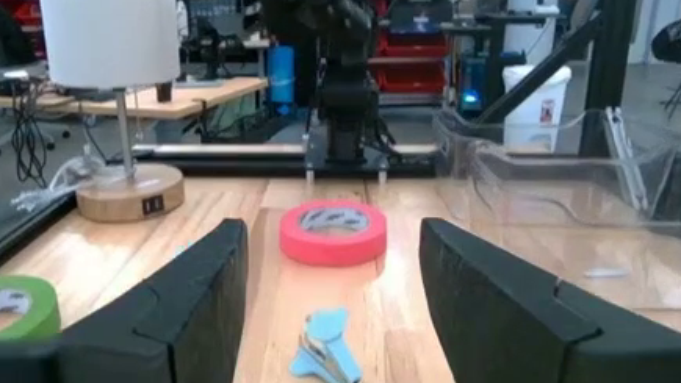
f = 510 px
In this photo, which edge of the red-pink tape roll near column 321, row 250 faces toward the green tape roll near column 22, row 294: left or right? Left.
Shifting the red-pink tape roll near column 321, row 250 which way, right or left in the camera view, would widen the horizontal gap between it and the green tape roll near column 22, row 294? Right.
